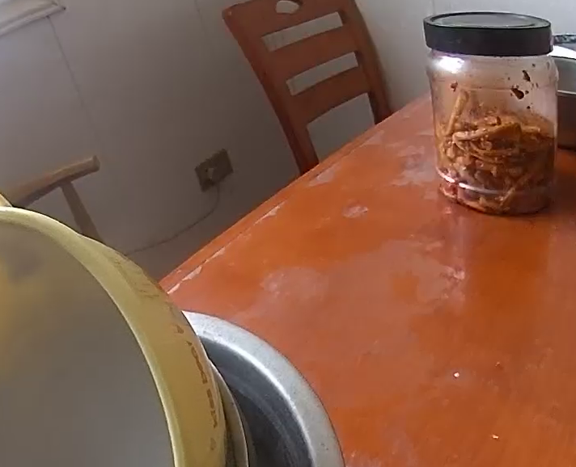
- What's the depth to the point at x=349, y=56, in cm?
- 125.9 cm
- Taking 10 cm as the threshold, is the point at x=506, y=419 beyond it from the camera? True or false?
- true
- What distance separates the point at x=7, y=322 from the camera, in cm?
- 13.2 cm
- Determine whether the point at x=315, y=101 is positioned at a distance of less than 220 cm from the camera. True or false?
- true
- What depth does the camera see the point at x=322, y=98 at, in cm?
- 115.0 cm
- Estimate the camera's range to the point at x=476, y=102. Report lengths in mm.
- 318 mm
